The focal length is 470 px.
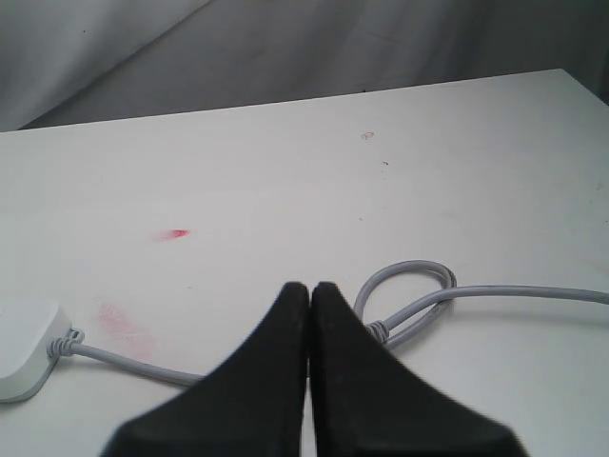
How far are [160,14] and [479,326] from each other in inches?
31.75

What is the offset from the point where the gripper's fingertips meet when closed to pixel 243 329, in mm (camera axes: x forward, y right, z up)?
(223, -45, -56)

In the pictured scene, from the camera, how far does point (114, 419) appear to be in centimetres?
29.8

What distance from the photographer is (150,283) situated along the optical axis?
15.59 inches

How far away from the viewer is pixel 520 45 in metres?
0.93

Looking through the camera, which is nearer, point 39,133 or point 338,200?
point 338,200

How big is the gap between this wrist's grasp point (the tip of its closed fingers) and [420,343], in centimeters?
21.9

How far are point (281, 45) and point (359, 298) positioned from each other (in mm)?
698

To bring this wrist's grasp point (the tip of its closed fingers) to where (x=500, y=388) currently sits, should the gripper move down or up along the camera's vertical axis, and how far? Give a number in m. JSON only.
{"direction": "down", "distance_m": 0.075}

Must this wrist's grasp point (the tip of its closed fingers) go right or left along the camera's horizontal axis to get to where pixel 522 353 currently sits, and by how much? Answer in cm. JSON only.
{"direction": "right", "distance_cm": 13.8}

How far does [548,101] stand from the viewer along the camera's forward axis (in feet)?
1.88

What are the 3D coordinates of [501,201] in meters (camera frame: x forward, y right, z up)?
(0.428, 0.180, 0.005)

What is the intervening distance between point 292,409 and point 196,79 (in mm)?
961

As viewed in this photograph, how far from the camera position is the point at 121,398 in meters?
0.31

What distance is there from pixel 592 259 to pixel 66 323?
1.312 ft

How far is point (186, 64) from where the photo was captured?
936 mm

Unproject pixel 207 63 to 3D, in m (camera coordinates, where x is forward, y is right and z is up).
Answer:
(0.937, -0.190, 0.286)

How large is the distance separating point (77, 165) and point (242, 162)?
0.21 metres

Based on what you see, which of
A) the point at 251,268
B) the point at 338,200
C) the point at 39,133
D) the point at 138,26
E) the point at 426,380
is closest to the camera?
the point at 426,380

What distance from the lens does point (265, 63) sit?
0.94 m

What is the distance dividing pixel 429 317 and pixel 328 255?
0.10 m

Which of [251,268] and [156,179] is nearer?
[251,268]

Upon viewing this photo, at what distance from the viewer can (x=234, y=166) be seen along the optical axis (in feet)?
1.77

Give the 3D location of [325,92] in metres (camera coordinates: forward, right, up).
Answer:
(0.987, 0.048, 0.240)

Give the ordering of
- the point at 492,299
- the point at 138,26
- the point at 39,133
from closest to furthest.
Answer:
the point at 492,299 → the point at 39,133 → the point at 138,26

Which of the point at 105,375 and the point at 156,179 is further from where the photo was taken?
the point at 156,179

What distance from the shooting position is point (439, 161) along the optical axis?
0.49m
